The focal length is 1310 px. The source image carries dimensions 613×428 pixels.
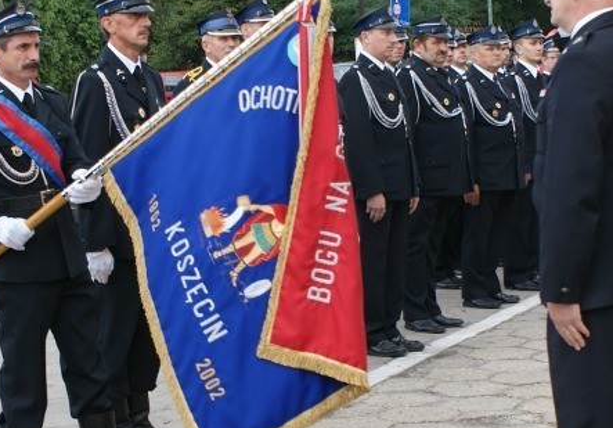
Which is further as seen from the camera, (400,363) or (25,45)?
(400,363)

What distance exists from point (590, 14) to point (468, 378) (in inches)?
143

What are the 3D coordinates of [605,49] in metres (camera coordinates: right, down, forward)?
(0.88, -0.48, 3.82)

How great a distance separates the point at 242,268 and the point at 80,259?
0.84 meters

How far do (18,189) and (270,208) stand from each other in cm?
113

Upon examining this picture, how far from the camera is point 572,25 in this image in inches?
157

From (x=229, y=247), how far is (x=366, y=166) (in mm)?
3193

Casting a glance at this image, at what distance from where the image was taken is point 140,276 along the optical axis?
16.6 ft

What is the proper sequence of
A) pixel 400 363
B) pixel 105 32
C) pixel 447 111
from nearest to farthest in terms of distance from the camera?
1. pixel 105 32
2. pixel 400 363
3. pixel 447 111

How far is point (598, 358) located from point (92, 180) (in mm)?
2209

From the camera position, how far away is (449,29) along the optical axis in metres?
9.63

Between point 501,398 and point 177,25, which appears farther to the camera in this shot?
point 177,25

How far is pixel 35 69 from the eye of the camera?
547 cm

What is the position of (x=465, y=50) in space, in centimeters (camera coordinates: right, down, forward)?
(138, -142, 1130)

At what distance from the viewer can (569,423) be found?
3958mm

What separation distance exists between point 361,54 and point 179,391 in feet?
13.2

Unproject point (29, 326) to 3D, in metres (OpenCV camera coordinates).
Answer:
(-1.12, 0.46, 5.33)

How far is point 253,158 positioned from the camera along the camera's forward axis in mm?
4974

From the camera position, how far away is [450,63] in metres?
10.3

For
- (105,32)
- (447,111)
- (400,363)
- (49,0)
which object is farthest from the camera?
(49,0)

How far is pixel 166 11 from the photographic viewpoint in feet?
112

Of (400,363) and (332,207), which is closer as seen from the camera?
(332,207)

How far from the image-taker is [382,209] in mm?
8086
